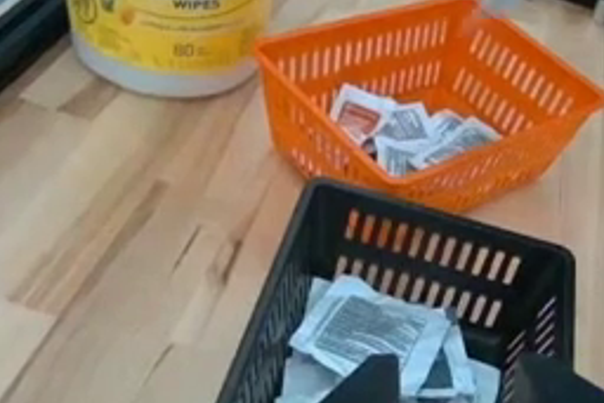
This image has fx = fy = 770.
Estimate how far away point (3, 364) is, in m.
0.291
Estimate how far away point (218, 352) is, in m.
0.314
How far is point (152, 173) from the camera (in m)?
0.377
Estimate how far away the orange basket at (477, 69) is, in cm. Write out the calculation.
True span ≈ 16.7 cm
Edges: (275, 143), (582, 75)
Span in pixels = √((582 - 275)² + (143 - 75)²) = 314 px
Depth = focal length · true span / span in pixels = 770 · 16.7 / 314 = 41.0 cm
